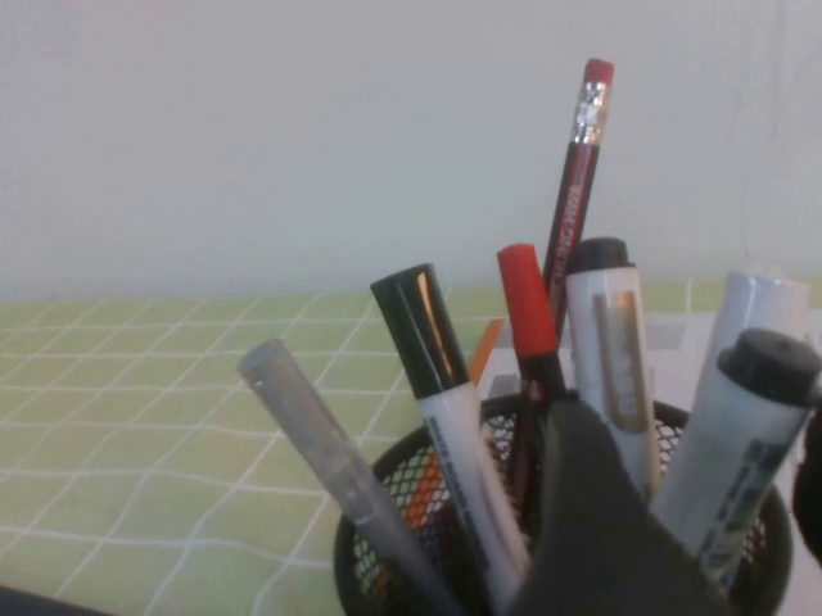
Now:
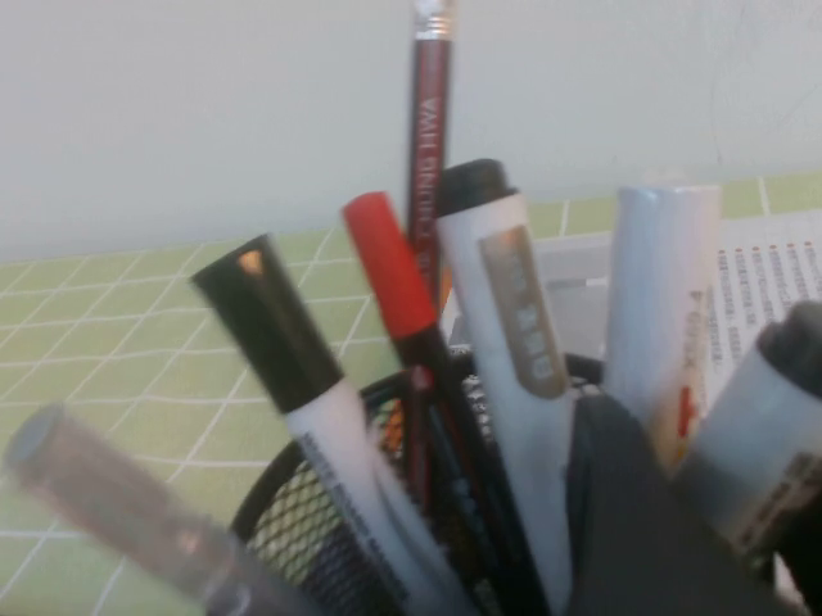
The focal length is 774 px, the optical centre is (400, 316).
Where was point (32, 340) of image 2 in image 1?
[99, 368]
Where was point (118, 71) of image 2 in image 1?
[206, 135]
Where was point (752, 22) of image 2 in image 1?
[782, 139]
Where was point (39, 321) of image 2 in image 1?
[106, 352]
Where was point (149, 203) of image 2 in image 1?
[216, 254]
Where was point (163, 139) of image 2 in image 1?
[238, 198]
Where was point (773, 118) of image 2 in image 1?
[799, 226]
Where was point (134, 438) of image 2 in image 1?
[191, 461]
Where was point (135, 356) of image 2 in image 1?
[195, 389]
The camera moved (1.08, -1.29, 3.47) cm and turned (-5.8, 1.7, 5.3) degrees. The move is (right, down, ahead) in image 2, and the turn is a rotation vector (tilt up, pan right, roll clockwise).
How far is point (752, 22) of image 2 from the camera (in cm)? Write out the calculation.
Match in image 1: (782, 139)
Lens distortion: small
With the camera's turn undone = (782, 139) rotated by (5.8, -1.7, -5.3) degrees = (743, 23)
Disparity in x = 743 - 752 = -9 px, too small to triangulate
Depth: about 37.8 cm
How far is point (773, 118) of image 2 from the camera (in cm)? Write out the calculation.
Match in image 1: (799, 226)
Lens distortion: small
With the camera's turn undone = (799, 226) rotated by (5.8, -1.7, -5.3) degrees = (764, 111)
Disparity in x = 764 - 773 = -9 px, too small to triangulate
Depth: about 40.2 cm
